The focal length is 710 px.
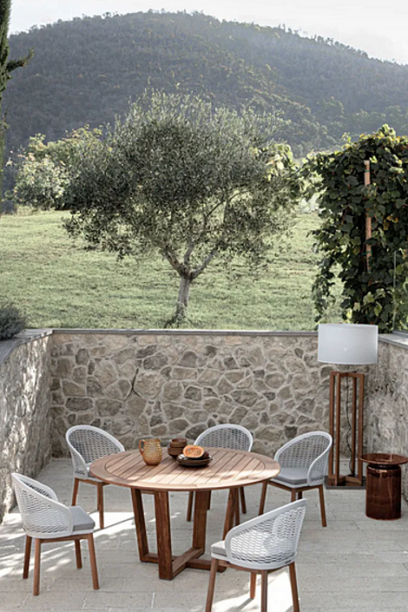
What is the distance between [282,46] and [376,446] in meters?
10.9

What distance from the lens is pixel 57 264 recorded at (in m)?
12.7

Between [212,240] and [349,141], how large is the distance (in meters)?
2.86

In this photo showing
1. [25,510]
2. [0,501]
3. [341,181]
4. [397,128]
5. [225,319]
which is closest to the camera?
[25,510]

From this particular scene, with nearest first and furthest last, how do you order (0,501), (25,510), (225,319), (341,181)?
(25,510)
(0,501)
(341,181)
(225,319)

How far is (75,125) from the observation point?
12.9 m

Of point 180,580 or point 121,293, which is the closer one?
point 180,580

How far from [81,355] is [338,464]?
2.75m

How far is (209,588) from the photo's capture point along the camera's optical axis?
384cm

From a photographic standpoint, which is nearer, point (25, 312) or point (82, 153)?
point (82, 153)

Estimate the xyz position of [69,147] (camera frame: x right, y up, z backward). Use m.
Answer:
(-2.21, 2.61, -11.70)

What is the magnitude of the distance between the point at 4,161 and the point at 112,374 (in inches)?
279

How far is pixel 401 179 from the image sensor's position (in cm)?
700

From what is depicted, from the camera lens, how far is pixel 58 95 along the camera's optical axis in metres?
13.6

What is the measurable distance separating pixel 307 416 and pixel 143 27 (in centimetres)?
1096

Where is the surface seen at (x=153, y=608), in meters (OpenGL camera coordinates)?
(-0.28, -1.68, -3.98)

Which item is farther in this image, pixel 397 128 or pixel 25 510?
pixel 397 128

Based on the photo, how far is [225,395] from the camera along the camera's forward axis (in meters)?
7.23

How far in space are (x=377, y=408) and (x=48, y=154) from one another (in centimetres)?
795

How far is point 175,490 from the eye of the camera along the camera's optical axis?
163 inches

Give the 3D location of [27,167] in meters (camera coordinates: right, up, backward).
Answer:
(-2.80, 2.19, -11.34)

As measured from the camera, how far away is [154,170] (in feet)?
30.5

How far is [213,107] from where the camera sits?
13202 millimetres
